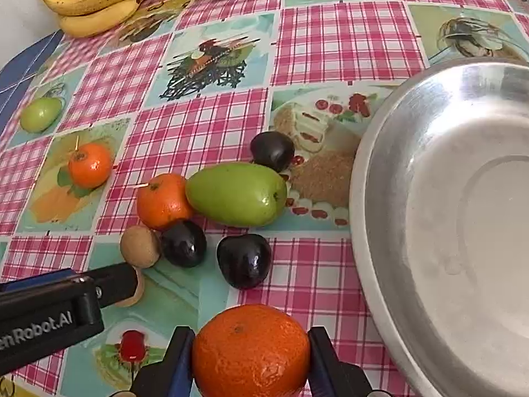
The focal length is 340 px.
Tip to tip, the green fruit seen at <237, 194> measures about 2.2 in.
Edge to edge, the green fruit seen at <237, 194> spans 1.3 in.
Between the orange seen at <253, 352> and the steel bowl, the object deeper in the scene is the steel bowl.
The camera is separated from the green fruit seen at <237, 194> by 6.8 in.
distance from the green fruit seen at <237, 194> to the steel bowl seen at <518, 247> is roughly 6.2 in
